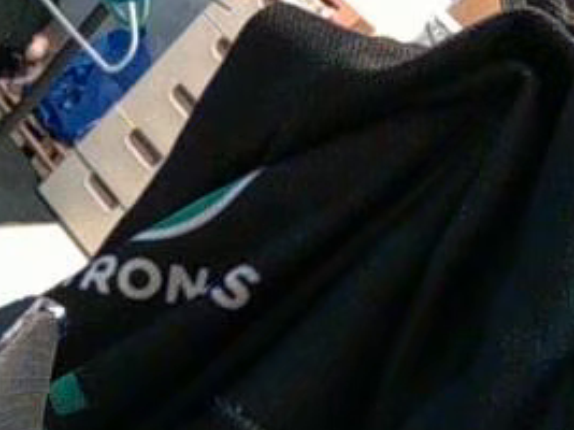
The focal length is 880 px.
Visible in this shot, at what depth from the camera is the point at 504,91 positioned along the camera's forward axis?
12.7 cm

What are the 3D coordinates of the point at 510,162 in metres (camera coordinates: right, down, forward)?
(0.031, -0.007, 0.123)

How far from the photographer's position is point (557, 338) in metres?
0.100

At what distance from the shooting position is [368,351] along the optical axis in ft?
0.414

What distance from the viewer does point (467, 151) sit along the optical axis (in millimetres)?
130

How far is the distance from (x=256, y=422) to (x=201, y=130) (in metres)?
0.057

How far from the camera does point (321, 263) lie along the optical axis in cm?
13.6

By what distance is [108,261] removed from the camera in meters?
0.144

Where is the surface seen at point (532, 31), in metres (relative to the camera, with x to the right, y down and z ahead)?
(0.035, -0.026, 0.124)

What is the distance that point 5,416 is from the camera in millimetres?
93

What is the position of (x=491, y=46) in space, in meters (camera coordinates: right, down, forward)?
(0.030, -0.024, 0.127)

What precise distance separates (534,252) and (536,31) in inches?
1.26

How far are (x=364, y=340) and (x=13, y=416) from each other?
5.1cm

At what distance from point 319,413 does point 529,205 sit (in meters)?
0.041

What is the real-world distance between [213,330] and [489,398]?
45 millimetres

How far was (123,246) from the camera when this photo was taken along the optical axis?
0.147 meters

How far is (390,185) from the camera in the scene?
0.437 ft
